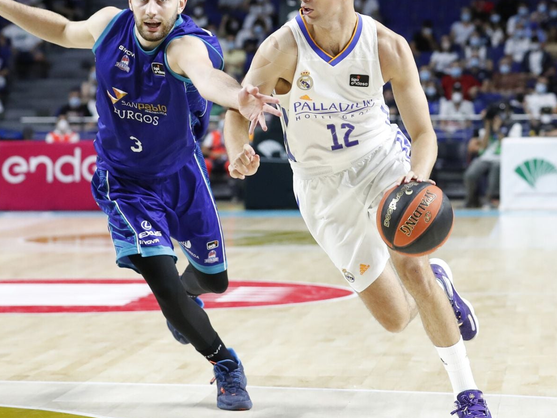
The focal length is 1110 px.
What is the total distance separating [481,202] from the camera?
1735cm

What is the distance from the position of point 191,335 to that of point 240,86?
1398 millimetres

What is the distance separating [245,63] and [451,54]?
390cm

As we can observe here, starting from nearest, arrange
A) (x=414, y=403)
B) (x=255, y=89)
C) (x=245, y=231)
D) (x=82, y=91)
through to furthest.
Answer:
(x=255, y=89), (x=414, y=403), (x=245, y=231), (x=82, y=91)

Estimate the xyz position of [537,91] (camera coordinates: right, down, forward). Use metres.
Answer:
(4.55, -2.07, 19.48)

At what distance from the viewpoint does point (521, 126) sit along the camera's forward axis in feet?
60.3

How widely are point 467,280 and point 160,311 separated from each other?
2.89 meters

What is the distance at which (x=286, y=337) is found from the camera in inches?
266

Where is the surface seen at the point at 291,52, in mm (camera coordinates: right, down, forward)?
(55, -679, 4804)

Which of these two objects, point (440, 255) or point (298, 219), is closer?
point (440, 255)

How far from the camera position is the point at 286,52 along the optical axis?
15.7 ft

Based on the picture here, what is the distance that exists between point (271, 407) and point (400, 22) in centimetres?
1857

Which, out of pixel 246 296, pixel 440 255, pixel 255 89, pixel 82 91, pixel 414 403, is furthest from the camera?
pixel 82 91

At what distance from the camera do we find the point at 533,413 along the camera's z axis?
4.75 m

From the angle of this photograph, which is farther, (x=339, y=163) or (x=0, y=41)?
(x=0, y=41)

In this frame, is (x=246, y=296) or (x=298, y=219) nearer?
(x=246, y=296)

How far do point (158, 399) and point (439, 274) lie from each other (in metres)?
1.43

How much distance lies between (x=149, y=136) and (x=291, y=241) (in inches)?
302

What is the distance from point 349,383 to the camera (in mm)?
5437

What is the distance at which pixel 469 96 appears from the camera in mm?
19920

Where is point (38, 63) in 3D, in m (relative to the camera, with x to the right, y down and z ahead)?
(-4.99, -3.03, 22.91)

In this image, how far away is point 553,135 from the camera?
1790 centimetres

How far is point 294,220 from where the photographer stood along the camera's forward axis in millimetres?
15494
